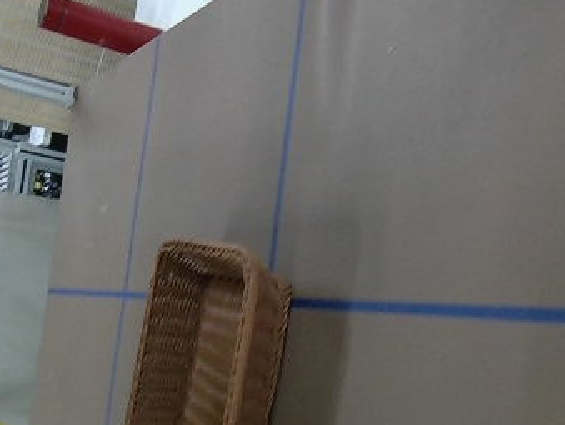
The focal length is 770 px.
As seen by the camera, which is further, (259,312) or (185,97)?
(185,97)

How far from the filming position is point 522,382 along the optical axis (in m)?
0.538

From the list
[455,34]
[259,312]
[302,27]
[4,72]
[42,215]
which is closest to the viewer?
[455,34]

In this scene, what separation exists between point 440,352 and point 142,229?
0.639 m

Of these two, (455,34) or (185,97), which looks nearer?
(455,34)

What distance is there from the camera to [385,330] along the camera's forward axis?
2.176 feet

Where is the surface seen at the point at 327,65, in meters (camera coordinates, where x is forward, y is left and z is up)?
(0.811, -0.045, 0.149)

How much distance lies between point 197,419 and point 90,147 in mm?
692

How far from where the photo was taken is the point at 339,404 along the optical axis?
0.694 metres

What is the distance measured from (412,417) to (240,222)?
35.7 centimetres

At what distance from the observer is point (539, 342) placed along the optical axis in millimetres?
534

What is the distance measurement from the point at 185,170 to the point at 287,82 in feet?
0.794

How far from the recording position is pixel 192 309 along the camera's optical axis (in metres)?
0.919

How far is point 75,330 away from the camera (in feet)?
4.322

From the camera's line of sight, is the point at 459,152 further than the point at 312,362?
No

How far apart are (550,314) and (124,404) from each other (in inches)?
28.36

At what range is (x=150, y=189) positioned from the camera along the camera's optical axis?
114.6cm

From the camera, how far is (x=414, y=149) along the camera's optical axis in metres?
0.678

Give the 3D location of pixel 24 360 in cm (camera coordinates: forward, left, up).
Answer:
(200.0, 69.4, -39.8)

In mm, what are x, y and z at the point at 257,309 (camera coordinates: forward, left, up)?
(732, 24, -93)

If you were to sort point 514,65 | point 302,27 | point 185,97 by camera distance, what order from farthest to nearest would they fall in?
point 185,97 → point 302,27 → point 514,65

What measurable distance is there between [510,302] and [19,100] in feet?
5.470

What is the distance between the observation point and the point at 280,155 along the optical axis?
0.853 m
